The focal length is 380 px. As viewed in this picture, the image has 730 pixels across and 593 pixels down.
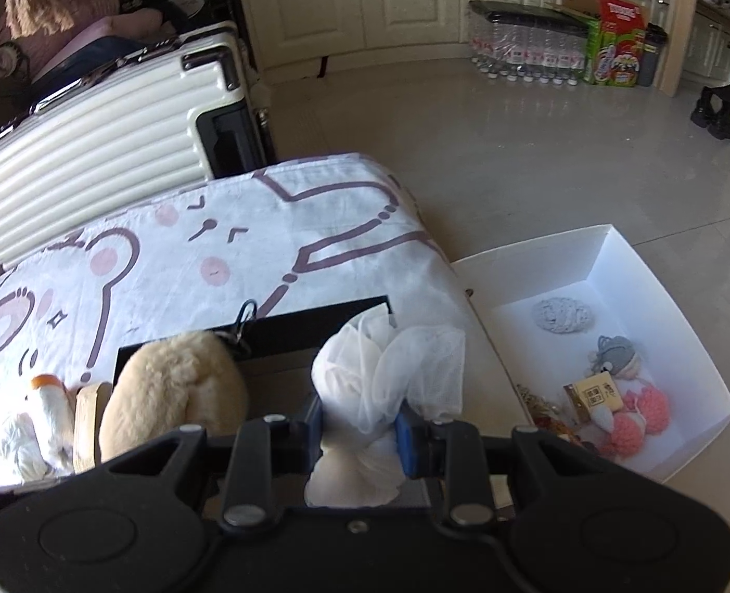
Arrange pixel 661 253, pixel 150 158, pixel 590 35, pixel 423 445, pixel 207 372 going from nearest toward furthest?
pixel 423 445 < pixel 207 372 < pixel 150 158 < pixel 661 253 < pixel 590 35

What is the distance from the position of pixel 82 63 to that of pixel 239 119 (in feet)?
1.216

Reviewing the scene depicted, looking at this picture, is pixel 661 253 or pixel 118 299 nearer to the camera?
pixel 118 299

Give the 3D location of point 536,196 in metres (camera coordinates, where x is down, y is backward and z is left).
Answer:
(-0.195, -0.669, -0.338)

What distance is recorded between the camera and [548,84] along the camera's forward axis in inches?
41.18

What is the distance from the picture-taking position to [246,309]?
32.8 cm

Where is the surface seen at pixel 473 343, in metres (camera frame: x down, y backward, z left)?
(0.039, -0.300, -0.089)

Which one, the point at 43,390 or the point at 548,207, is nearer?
the point at 43,390

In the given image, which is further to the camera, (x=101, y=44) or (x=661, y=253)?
(x=661, y=253)

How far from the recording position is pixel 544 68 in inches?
39.53

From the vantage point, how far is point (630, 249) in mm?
399

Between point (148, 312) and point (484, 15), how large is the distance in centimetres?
123.3

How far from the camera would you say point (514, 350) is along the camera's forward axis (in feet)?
1.468

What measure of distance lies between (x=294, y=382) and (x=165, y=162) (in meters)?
0.349

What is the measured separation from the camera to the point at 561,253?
0.451m

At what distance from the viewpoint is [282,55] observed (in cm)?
108.9

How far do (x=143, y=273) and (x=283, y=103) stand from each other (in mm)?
897

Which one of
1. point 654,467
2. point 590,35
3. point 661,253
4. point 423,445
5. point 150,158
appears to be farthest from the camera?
point 590,35

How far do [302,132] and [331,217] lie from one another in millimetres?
634

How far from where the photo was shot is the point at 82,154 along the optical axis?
0.358 m

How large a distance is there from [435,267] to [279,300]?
148 mm

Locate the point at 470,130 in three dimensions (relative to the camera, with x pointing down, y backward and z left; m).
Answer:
(-0.408, -0.844, -0.262)

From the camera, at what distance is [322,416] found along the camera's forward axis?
4.32 inches
